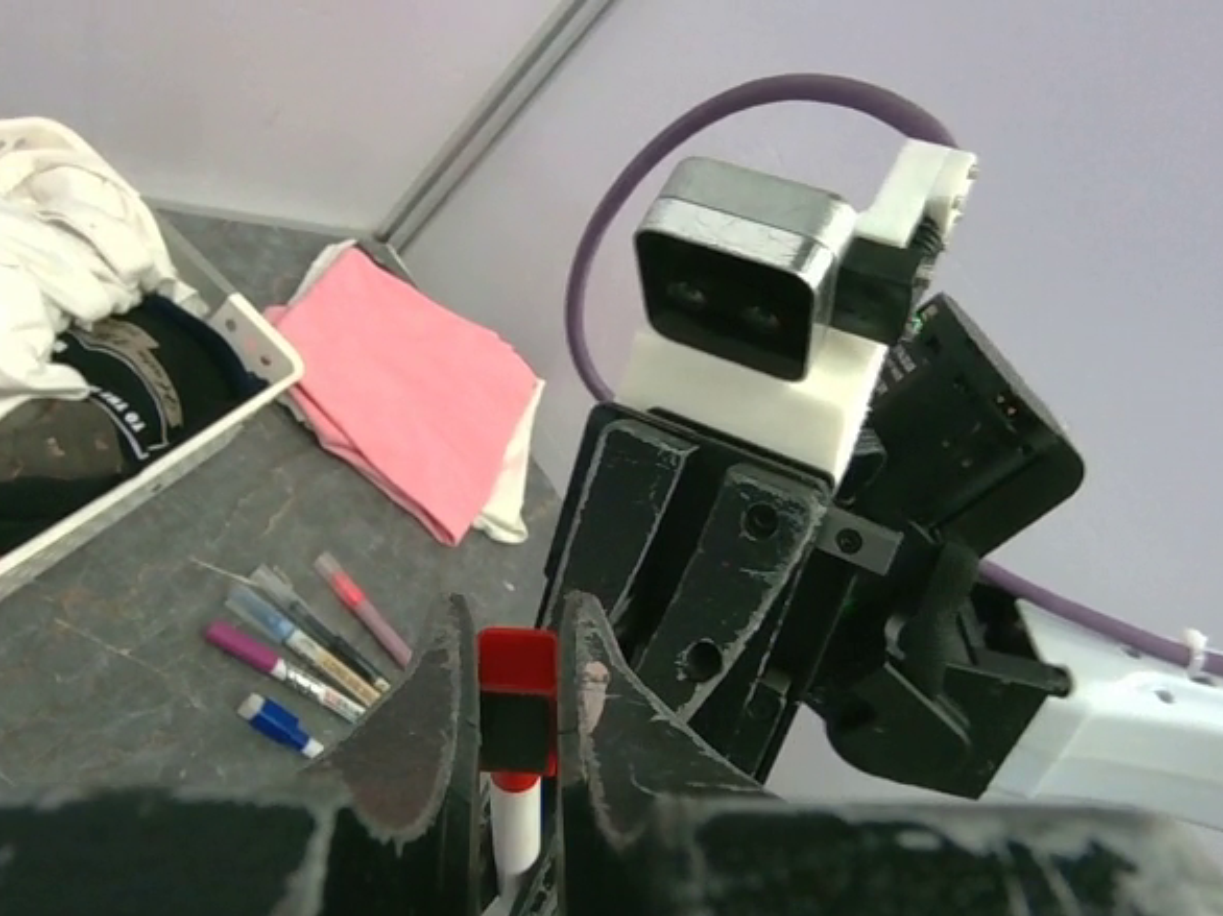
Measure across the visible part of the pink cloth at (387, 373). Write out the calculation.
True span ≈ 20.6 cm
Edges: (296, 299), (502, 466)
Span in the image = √((502 - 296)² + (466 - 299)²) = 265 px
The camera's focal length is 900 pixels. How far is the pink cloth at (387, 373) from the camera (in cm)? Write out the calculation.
Distance = focal length · true span / span in the image = 900 · 20.6 / 265 = 70.0 cm
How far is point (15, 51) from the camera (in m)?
0.545
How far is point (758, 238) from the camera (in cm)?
18.3
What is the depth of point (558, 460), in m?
0.876
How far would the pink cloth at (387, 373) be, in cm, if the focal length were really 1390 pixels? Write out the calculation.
Distance = focal length · true span / span in the image = 1390 · 20.6 / 265 = 108.1 cm
